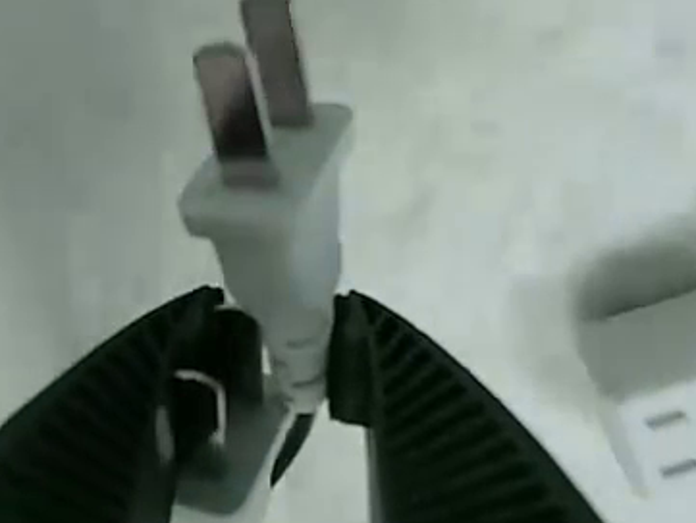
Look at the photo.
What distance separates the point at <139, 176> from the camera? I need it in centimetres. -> 17.6 centimetres.
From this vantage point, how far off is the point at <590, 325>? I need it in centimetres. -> 19.8 centimetres.
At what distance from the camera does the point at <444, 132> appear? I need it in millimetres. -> 175 millimetres.
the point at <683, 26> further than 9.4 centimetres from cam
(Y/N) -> Y.
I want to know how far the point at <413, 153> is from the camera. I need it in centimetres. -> 17.6 centimetres.
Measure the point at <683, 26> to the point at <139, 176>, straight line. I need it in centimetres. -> 10.9 centimetres.
